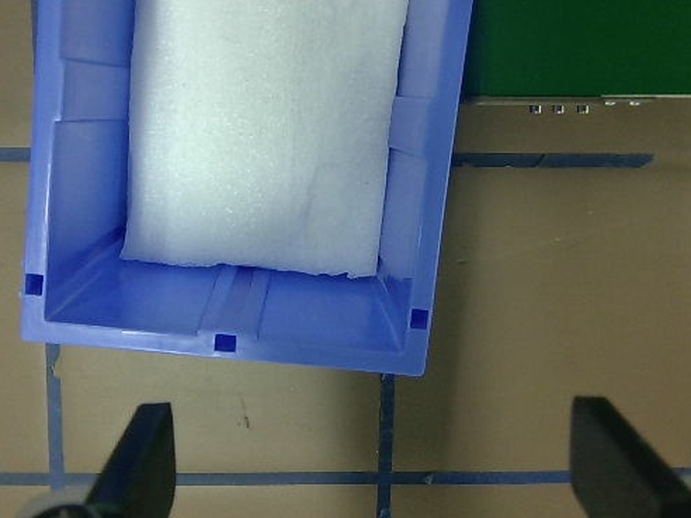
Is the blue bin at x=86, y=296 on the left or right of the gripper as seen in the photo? Left.
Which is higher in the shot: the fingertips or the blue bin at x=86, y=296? The blue bin at x=86, y=296 is higher in the shot.
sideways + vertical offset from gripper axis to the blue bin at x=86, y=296 Move 140 millimetres to the left and 26 millimetres down.
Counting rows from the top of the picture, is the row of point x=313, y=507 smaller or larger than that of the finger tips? The row number is larger for point x=313, y=507.
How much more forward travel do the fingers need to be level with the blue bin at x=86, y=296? That'd be 192 millimetres.
